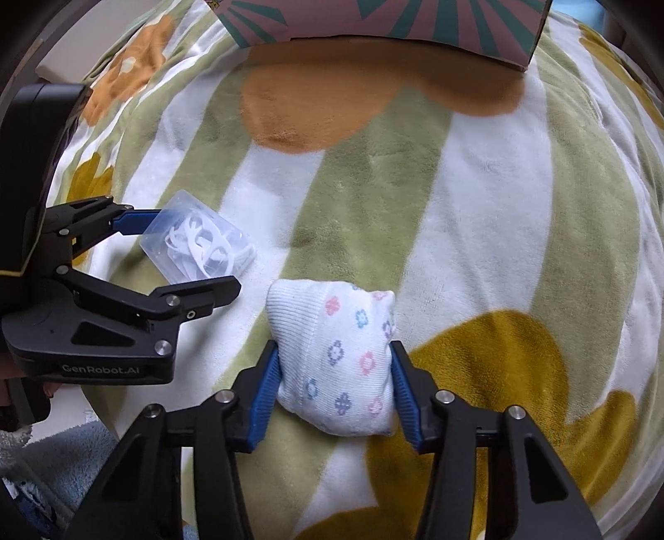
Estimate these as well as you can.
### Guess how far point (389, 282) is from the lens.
4.6 in.

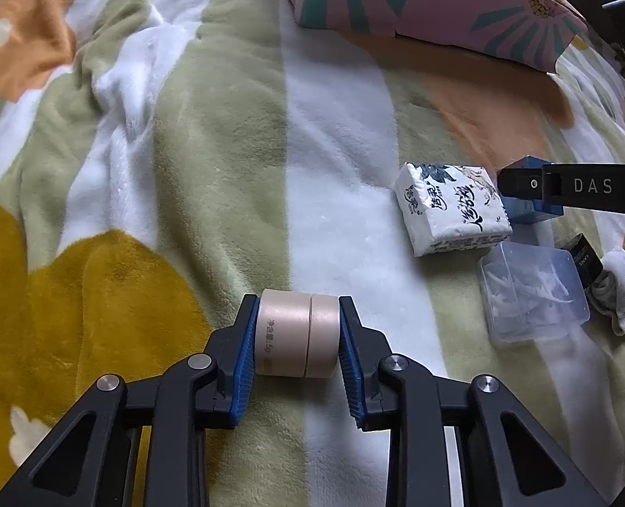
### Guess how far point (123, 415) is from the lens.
2.4 in.

